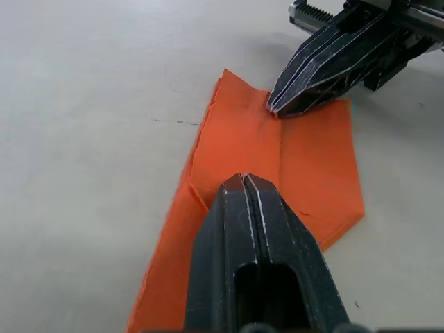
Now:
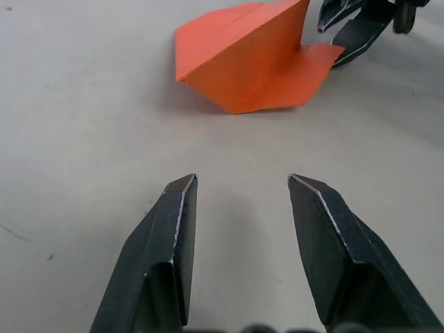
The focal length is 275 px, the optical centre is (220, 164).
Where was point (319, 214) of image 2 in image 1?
on the gripper
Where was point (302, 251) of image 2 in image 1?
on the gripper
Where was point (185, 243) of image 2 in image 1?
on the gripper
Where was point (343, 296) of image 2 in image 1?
on the gripper
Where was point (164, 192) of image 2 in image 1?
on the gripper
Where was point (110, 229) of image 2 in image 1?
out of view
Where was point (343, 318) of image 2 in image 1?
on the gripper
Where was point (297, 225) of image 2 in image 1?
on the gripper
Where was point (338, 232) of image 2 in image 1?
on the gripper
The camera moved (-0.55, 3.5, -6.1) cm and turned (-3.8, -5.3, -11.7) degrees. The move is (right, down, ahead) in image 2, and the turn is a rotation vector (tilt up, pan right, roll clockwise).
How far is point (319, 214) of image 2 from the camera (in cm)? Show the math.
Match in image 1: it moves with the camera, so can't triangulate
Estimated depth ≈ 7.0 cm
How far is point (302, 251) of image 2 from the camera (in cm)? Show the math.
Match in image 1: it moves with the camera, so can't triangulate
Estimated depth ≈ 8.7 cm
